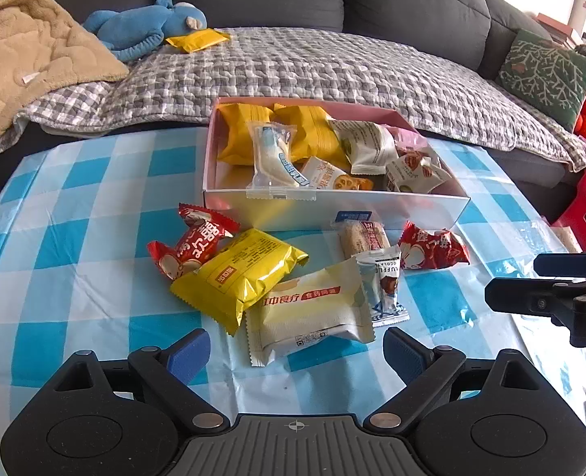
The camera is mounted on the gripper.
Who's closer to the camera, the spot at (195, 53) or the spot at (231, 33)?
The spot at (195, 53)
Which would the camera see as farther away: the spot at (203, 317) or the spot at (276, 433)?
The spot at (203, 317)
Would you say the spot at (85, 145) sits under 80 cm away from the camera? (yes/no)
Yes
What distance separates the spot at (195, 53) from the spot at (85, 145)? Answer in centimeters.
26.1 cm
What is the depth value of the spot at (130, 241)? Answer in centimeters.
24.4 cm
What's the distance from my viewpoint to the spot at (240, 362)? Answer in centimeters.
18.8 cm
